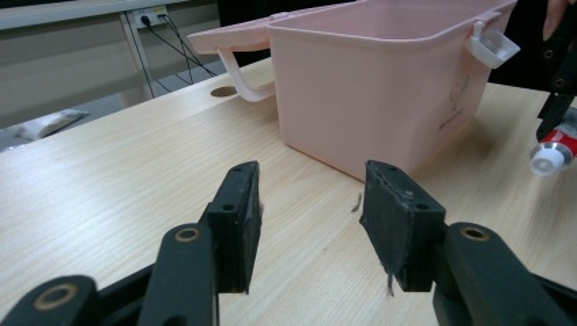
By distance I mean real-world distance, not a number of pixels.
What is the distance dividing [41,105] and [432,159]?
156.2 centimetres

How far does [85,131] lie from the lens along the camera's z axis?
408 mm

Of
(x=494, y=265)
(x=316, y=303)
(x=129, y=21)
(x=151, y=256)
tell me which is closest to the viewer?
(x=494, y=265)

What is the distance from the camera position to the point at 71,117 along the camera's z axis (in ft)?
6.171

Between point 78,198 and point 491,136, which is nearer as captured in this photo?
point 78,198

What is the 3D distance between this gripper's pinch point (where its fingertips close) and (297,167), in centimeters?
18.6

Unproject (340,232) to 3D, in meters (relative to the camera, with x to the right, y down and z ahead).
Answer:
(0.040, 0.053, 0.225)

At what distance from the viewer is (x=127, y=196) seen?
0.280m

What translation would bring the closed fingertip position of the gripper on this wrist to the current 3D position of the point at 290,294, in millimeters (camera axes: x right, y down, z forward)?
(-8, 76, 74)

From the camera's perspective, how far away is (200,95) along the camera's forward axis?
48.7cm

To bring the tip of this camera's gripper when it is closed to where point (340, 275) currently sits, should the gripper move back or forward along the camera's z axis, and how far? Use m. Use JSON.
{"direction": "forward", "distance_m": 0.082}

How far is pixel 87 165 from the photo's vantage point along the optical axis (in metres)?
0.333

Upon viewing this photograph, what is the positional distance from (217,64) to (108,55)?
0.559 metres

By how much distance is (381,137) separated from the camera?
0.233 meters

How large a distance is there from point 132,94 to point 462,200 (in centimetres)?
178.1

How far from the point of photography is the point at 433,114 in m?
0.248

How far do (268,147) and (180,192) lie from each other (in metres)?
0.108

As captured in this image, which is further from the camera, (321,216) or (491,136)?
(491,136)

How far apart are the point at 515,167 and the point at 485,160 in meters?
0.025

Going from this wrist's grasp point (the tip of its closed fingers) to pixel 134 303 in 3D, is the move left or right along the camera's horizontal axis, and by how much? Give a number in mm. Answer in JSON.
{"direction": "left", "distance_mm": 43}

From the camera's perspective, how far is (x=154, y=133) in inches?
15.14

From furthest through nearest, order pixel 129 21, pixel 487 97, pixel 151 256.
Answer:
pixel 129 21, pixel 487 97, pixel 151 256

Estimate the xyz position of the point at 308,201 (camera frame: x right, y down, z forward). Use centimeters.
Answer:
(1.7, 3.3, 25.6)

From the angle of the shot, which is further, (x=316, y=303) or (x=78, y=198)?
(x=78, y=198)

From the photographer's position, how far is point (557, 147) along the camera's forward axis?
196 millimetres

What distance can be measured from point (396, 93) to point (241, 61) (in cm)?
139.6

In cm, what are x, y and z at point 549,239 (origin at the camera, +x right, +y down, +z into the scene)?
(18.6, 5.5, 20.9)
